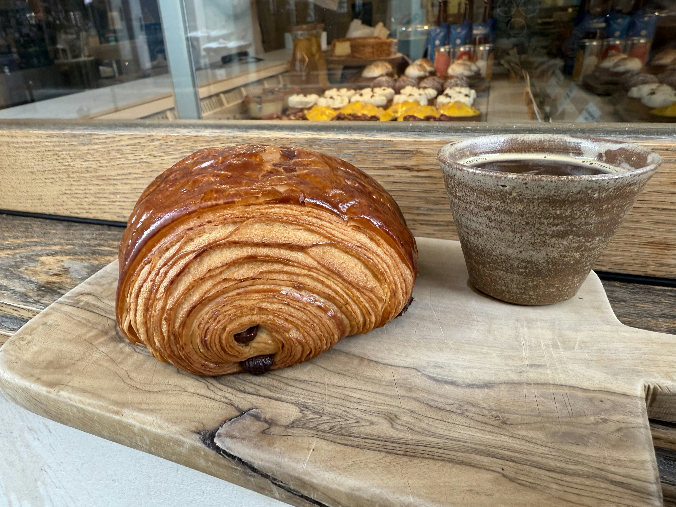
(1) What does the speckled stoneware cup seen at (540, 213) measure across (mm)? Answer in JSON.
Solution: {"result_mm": 89}
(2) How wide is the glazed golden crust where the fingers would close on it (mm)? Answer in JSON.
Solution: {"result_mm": 114}
